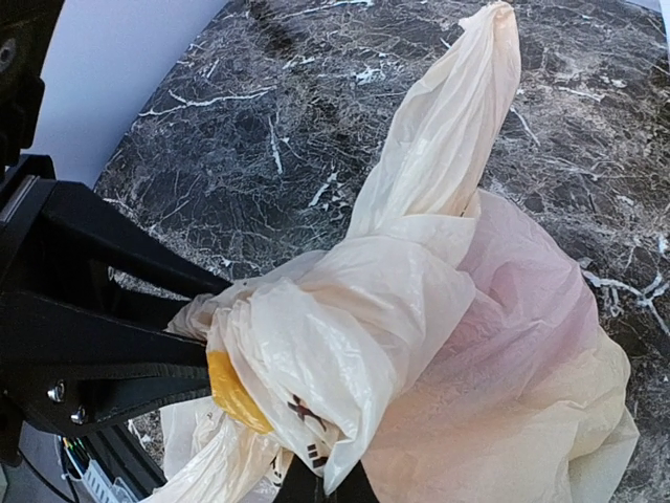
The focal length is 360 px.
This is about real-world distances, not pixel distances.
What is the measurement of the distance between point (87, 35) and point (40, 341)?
2.025ft

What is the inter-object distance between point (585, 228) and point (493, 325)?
13.0cm

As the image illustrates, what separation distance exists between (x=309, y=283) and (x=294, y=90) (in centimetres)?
35.8

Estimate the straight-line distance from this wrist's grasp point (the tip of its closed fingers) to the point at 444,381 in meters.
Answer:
0.093

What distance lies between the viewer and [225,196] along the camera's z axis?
0.365m

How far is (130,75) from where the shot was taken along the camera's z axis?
51.9cm

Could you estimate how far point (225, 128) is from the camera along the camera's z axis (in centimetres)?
40.7

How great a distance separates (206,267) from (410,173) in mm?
285

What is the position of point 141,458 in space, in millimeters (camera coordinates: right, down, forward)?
(-190, 213, 296)

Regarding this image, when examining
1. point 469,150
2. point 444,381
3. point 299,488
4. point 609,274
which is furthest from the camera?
point 609,274

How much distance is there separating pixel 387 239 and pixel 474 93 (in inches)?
2.36

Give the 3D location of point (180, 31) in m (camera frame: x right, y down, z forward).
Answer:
(-0.275, -0.417, 0.554)

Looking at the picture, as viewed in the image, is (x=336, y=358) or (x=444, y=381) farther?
(x=444, y=381)

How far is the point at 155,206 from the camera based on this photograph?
1.350 feet

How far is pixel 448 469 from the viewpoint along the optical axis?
0.506 ft

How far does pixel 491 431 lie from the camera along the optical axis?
0.159 meters

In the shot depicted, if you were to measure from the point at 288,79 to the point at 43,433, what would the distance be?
61.0 centimetres

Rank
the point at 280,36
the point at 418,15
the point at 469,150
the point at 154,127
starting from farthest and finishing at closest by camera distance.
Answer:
the point at 154,127, the point at 280,36, the point at 418,15, the point at 469,150

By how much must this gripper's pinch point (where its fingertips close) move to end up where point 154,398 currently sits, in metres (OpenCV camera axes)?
(-0.054, -0.006, 0.004)

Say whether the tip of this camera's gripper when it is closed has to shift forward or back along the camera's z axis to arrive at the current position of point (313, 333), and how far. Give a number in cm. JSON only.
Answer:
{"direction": "back", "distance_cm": 2.2}

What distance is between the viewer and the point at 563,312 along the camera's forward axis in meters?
0.171

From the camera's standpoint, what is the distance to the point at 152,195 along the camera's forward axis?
0.422m

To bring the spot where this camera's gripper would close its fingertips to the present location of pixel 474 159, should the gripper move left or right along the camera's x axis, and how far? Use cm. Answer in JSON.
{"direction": "right", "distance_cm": 4.5}

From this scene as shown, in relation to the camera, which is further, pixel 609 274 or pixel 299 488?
pixel 609 274

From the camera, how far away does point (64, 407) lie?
87mm

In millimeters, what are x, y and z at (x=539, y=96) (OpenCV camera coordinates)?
(195, -141, 265)

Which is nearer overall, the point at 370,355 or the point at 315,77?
the point at 370,355
